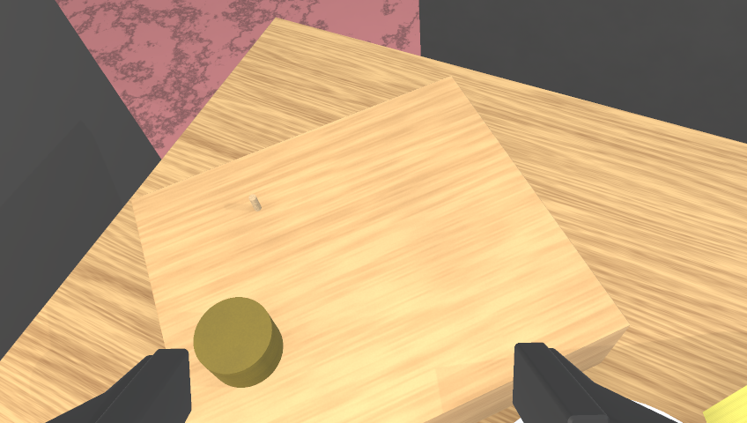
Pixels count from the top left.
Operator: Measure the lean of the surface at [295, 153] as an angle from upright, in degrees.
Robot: 90
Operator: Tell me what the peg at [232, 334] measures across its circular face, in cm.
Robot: 3.5
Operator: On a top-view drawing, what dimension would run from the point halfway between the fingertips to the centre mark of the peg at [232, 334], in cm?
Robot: 8.8
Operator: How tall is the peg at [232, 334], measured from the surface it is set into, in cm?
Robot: 2.2
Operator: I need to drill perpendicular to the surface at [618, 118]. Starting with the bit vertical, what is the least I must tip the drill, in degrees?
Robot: 0
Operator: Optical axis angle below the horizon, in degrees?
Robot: 58
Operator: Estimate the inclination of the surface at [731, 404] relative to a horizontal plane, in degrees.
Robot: 90
